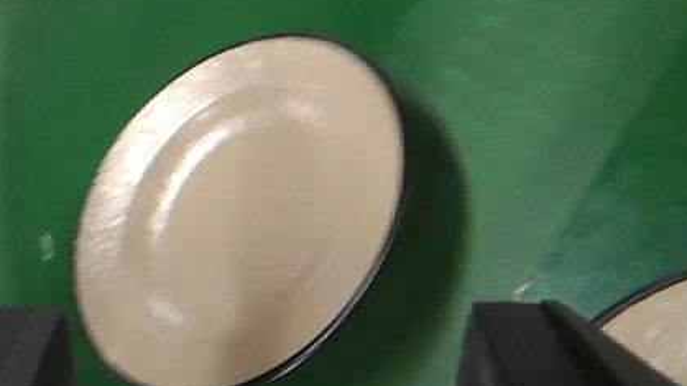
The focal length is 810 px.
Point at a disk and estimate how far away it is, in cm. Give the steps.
Position in the image: (239, 214)
Opposite edges: (115, 370), (362, 62)
Size in the image = sqrt((362 - 115)**2 + (370 - 62)**2) = 395 px
Real size ~ 21.2 cm
Distance from the camera = focal length * real size / size in the image = 810 * 21.2 / 395 = 43.5 cm
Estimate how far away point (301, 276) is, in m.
0.417
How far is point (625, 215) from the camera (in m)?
0.370
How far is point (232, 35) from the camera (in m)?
0.586
